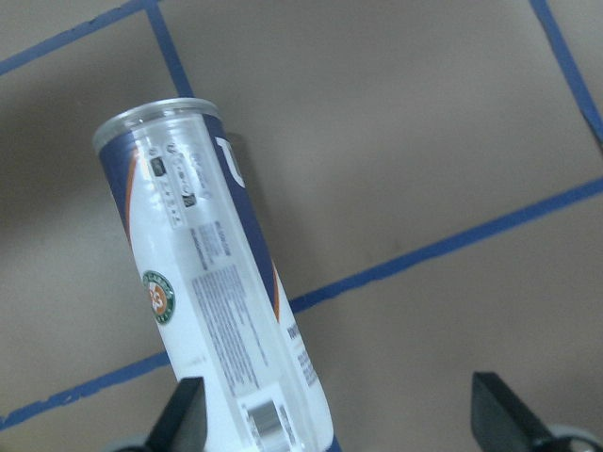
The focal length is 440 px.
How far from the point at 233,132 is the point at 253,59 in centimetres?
5.2

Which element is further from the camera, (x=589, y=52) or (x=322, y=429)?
(x=589, y=52)

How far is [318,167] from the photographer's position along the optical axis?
0.294 m

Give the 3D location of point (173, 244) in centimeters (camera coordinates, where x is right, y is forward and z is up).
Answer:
(-7.0, 23.8, -1.0)

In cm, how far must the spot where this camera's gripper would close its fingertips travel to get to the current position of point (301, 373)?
9.2

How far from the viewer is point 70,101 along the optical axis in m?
0.313

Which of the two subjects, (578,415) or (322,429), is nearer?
(322,429)

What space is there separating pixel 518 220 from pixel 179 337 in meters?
0.219

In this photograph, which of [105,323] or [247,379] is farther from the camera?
[105,323]

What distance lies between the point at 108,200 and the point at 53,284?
7.2 centimetres

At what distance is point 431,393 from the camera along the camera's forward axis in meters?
0.284

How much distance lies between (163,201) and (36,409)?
7.67 inches

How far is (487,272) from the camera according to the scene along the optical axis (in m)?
0.282

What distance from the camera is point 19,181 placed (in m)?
0.315

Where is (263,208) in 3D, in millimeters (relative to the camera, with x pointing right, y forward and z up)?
(-27, 297, 12)

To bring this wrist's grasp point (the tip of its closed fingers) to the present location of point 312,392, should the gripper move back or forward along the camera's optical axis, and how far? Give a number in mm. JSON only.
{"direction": "forward", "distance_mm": 90}

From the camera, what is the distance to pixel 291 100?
0.973ft

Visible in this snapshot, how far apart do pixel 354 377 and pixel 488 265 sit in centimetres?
11.4

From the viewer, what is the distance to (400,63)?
28.9cm

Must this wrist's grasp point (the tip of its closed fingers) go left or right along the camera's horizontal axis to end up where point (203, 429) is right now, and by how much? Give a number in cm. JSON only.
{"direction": "left", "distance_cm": 4.4}

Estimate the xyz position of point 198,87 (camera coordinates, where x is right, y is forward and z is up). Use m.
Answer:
(-0.073, 0.303, 0.096)

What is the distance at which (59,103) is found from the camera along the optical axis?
1.030 feet

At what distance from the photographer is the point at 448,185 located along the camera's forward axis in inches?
11.23

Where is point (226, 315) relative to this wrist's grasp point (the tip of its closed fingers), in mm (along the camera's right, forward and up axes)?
(-53, 77, 9)

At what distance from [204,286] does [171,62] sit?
167mm
